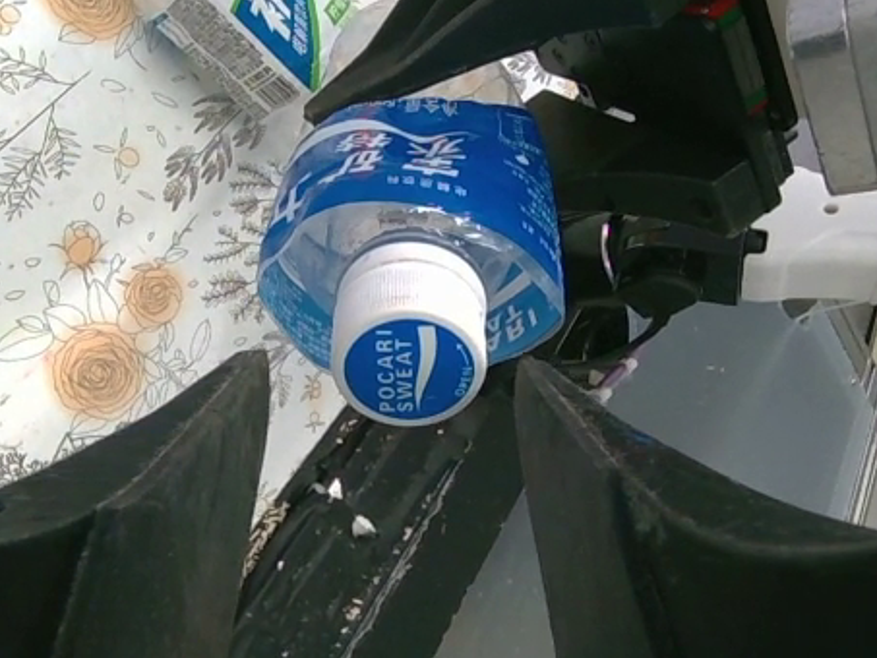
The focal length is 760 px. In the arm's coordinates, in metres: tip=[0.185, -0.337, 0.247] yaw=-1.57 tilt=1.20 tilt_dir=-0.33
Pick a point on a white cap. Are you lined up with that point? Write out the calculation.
White cap: at (409, 360)
Spot straight below the gripper: (392, 373)
Gap right in the picture ≈ -0.004 m
Gap up in the picture ≈ 0.002 m
Picture right, in the arm's axes = (cos(yaw), sin(yaw)) = (cos(-1.57), sin(-1.57)) = (0.001, -1.000)
Picture up, in the arm's axes = (-sin(yaw), cos(yaw)) = (1.000, 0.001)
Move = gap right · picture right + gap up · picture up = -0.004 · (0.001, -1.000) + 0.002 · (1.000, 0.001) = (0.002, 0.004) m
New position = tip + move = (0.185, -0.337) + (0.002, 0.004) = (0.187, -0.333) m
Distance to move = √(0.002² + 0.004²) = 0.004 m
Lined up (within 0.02 m)? 0.004 < 0.02, so yes
